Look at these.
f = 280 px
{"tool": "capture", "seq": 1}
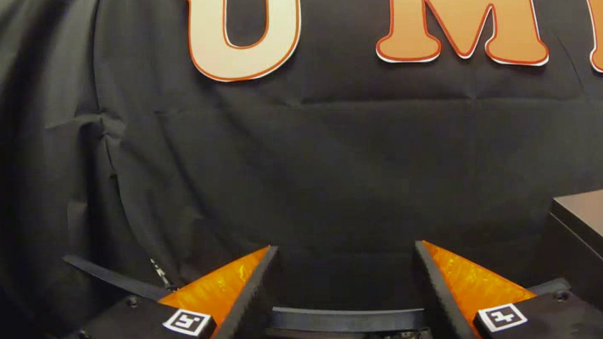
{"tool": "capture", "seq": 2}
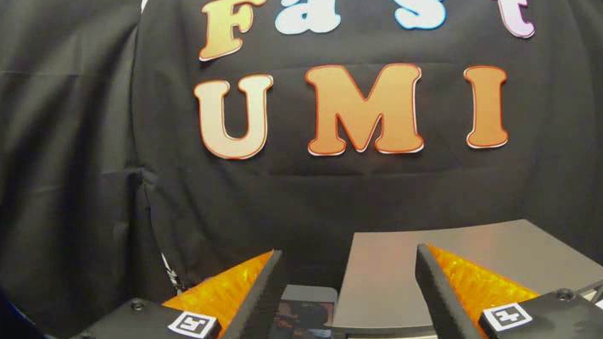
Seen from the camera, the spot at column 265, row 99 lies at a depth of 89 cm.
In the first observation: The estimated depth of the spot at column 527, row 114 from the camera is 39 cm.
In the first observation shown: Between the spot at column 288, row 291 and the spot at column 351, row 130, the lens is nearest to the spot at column 351, row 130.
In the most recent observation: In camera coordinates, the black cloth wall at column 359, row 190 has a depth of 86 cm.
